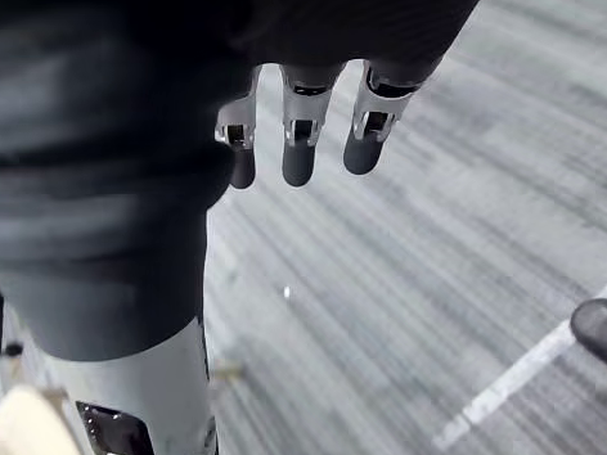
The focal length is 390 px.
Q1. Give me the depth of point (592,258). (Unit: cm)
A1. 53.7 centimetres

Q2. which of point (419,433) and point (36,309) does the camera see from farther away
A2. point (419,433)

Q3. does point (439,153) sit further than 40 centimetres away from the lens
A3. yes

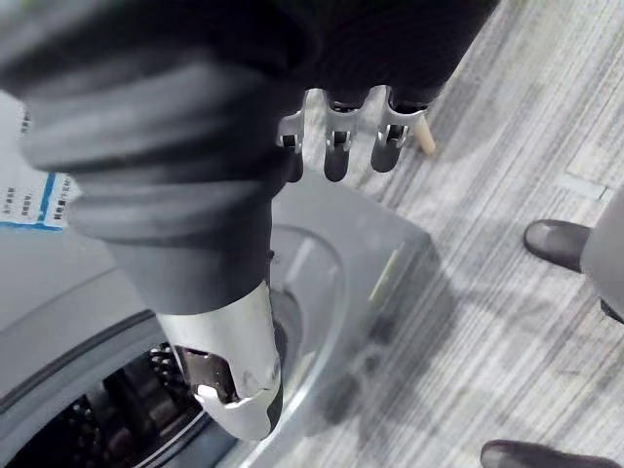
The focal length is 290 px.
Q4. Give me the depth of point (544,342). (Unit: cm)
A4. 47.3 centimetres

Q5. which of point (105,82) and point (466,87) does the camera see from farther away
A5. point (466,87)

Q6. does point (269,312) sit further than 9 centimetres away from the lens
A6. no

